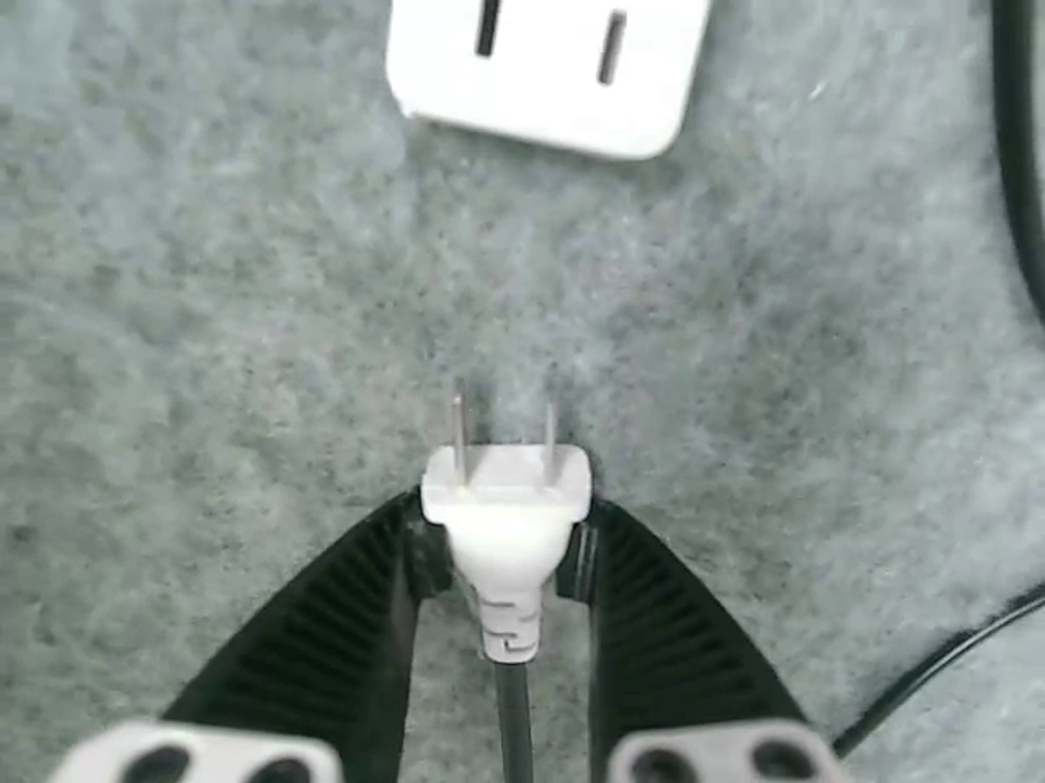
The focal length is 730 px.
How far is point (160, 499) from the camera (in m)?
0.11
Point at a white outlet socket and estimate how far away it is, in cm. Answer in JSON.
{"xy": [552, 57], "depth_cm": 7.2}
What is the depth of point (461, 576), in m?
0.12
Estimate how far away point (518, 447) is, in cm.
11.5
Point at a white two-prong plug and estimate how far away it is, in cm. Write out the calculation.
Pixel: (502, 491)
Edge pixels: (421, 498), (563, 550)
Apparent size = sqrt((563 - 421)^2 + (550 - 498)^2) = 151 px
True size ≈ 2.3 cm
Distance from the camera = focal length * true size / apparent size = 730 * 2.3 / 151 = 11.1 cm
